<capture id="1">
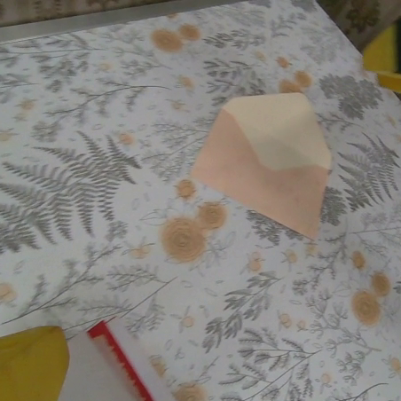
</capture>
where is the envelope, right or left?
right
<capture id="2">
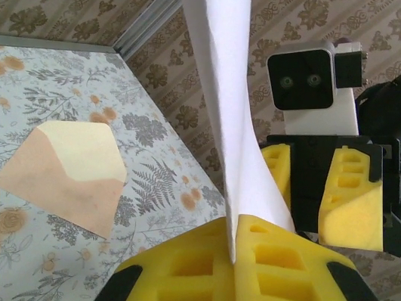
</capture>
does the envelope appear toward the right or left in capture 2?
left
